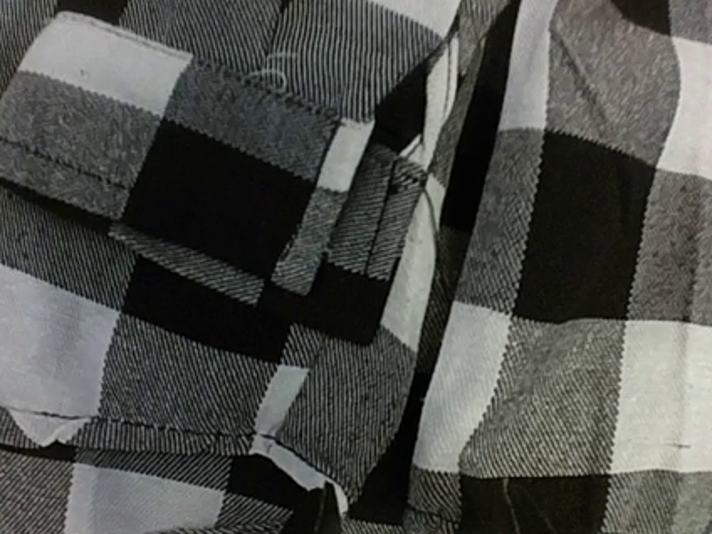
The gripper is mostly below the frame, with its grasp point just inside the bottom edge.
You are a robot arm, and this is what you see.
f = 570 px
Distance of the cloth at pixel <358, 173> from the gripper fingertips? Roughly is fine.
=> roughly 7 centimeters
